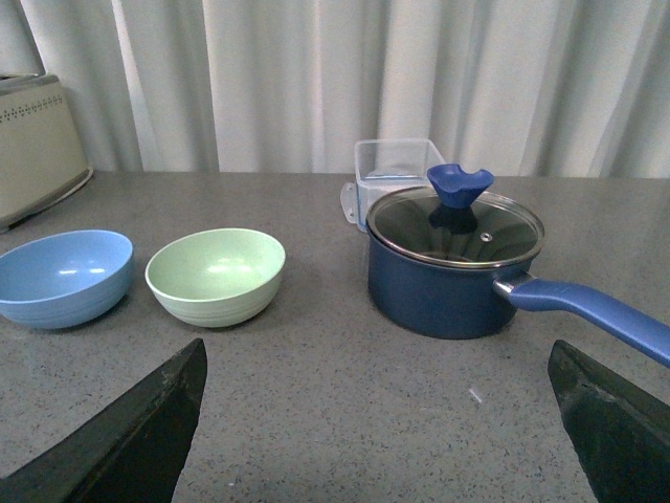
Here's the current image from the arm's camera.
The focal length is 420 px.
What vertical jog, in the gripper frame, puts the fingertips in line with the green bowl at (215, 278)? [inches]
Down by 7.2 in.
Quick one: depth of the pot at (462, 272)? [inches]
13.6 in.
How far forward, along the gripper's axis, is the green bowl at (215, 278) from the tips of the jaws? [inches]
12.3 in.
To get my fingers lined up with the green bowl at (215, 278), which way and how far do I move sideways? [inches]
Left by 5.6 in.
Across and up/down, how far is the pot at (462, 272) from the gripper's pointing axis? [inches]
Right by 3.8 in, then down by 4.5 in.
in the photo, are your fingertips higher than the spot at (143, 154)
No.
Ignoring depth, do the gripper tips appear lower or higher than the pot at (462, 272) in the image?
Lower.
